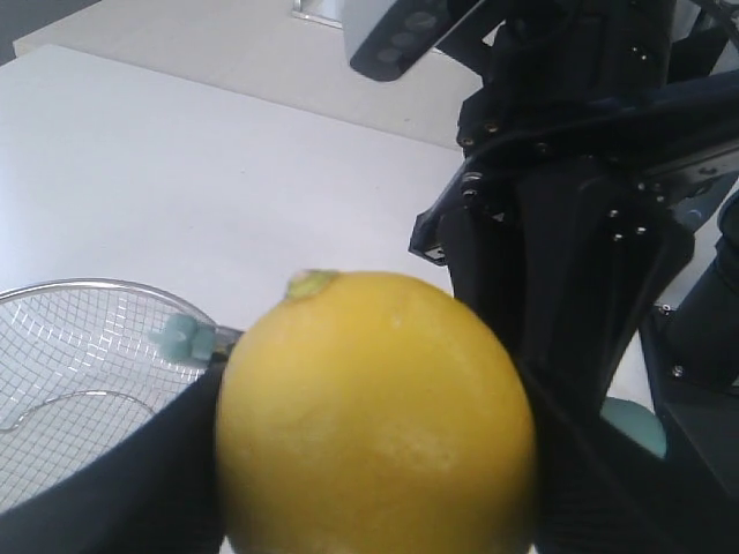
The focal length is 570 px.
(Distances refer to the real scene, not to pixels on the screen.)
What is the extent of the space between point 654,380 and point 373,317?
42.9 cm

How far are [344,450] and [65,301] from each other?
0.314 metres

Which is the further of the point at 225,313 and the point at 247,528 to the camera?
the point at 225,313

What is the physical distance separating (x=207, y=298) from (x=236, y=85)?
1.260 feet

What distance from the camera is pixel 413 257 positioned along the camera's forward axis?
51.2 cm

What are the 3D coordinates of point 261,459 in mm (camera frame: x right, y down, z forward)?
(-15, 29, 80)

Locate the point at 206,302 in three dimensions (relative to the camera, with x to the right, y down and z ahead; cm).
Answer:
(-12.3, 3.9, 43.3)

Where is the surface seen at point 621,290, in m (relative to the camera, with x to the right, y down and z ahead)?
(0.060, 0.009, 0.134)

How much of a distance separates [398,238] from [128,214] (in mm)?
242

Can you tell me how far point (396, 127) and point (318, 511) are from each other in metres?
0.665

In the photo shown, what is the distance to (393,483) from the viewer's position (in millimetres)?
77

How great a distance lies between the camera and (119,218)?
1.626 feet

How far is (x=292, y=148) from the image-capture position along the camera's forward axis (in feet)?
2.075

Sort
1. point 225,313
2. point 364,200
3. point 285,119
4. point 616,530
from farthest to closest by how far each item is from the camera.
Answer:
point 285,119 > point 364,200 > point 225,313 > point 616,530

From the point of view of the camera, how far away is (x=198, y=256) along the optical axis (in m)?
0.472

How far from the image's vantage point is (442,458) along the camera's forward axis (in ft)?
0.257

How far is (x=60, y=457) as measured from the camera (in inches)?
12.55

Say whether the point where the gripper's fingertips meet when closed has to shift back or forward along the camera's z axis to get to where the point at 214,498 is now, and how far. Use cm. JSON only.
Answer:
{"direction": "back", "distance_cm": 2.5}

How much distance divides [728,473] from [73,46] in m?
0.847

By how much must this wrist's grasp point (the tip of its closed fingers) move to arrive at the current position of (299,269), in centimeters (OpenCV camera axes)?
(-5.9, -1.7, 36.1)

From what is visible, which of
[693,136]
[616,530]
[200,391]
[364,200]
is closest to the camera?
[616,530]

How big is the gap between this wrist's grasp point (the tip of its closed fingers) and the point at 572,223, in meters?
0.061

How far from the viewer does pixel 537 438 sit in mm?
95

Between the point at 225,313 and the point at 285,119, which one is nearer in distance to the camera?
the point at 225,313

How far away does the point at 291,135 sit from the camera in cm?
65.5

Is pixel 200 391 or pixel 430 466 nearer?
pixel 430 466

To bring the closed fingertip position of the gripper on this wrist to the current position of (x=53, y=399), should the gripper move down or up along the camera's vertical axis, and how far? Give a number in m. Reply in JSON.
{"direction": "down", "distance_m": 0.056}
